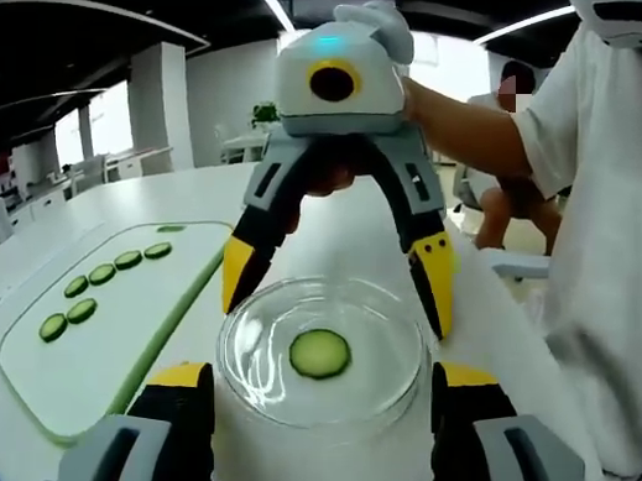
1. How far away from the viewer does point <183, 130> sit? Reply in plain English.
The z-distance from the camera to point <183, 130> is 371.4 centimetres.
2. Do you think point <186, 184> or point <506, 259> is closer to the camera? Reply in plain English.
Between point <186, 184> and point <506, 259>, the one closer to the camera is point <506, 259>.
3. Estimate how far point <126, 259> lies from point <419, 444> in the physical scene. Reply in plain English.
distance from point <419, 444> to point <126, 259> is roughly 28.3 centimetres
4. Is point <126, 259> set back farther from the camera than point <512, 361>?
yes
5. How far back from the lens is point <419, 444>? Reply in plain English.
Along the camera's viewing axis, point <419, 444> is 8.2 centimetres out.
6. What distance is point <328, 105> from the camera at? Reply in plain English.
Point <328, 105> sits 13.4 centimetres from the camera.
